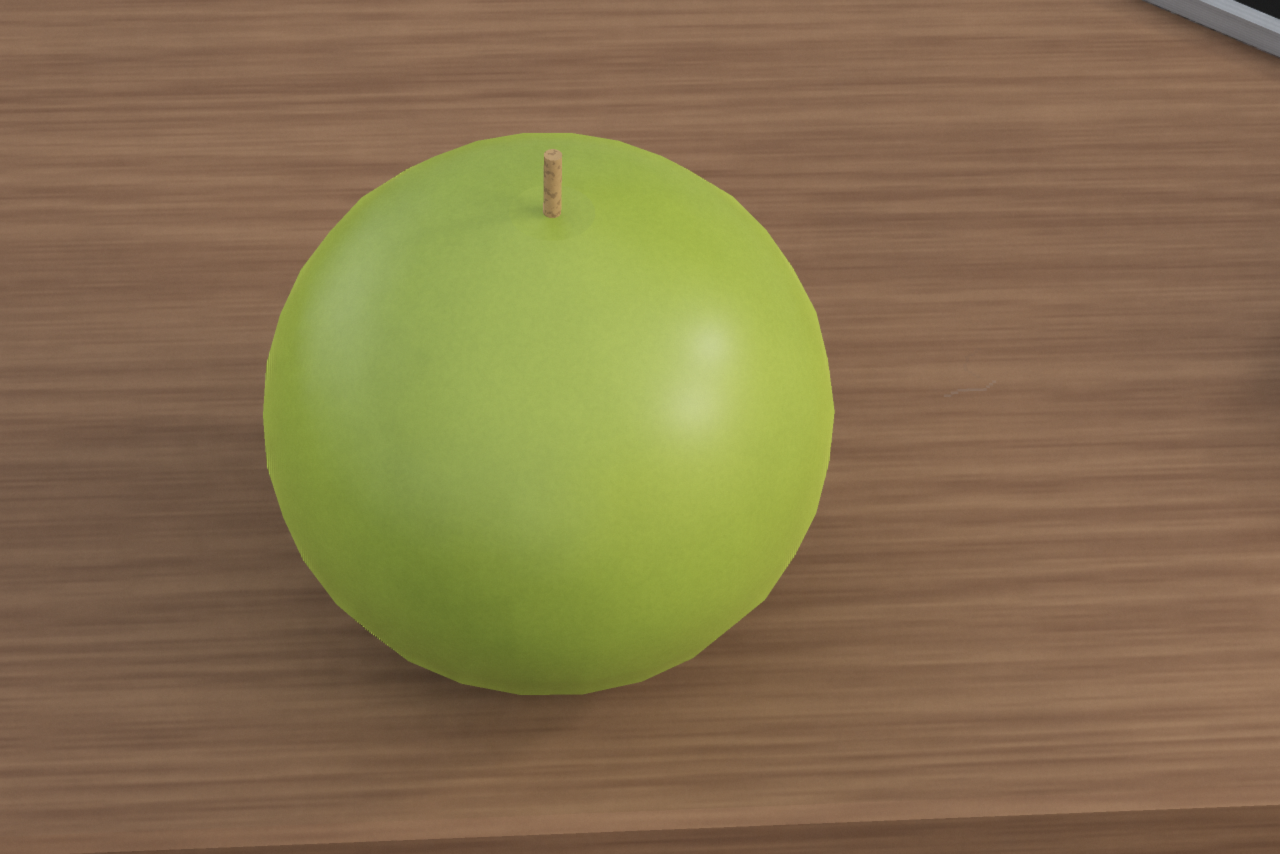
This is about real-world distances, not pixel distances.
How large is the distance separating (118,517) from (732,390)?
0.118 metres

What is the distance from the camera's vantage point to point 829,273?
53.4cm

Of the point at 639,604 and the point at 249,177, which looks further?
the point at 249,177

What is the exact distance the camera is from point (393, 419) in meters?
0.415

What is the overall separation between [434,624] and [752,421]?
5.2cm

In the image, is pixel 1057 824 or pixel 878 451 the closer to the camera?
pixel 1057 824

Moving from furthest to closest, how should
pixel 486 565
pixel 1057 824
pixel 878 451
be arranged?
pixel 878 451
pixel 1057 824
pixel 486 565

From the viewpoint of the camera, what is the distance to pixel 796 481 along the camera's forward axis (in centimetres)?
43.2

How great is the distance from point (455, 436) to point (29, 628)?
0.094 meters

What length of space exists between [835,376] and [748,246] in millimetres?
85

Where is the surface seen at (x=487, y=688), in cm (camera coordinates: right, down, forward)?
(-2.2, 3.8, 44.4)

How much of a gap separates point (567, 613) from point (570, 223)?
54mm

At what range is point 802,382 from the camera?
43.2 centimetres

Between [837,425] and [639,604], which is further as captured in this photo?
[837,425]

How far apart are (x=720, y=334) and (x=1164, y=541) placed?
0.347 feet

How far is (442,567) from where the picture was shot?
1.371 feet

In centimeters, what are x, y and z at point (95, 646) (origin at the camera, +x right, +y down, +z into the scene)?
(-8.3, 3.3, 46.7)

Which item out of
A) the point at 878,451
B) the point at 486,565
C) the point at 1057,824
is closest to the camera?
the point at 486,565

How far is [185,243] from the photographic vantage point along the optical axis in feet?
1.754

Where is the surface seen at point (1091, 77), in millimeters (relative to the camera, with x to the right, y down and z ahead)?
(85, -66, 577)

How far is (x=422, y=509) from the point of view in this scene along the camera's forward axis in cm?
41.5

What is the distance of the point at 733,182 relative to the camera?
0.551 metres

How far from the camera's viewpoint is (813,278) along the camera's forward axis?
1.749ft
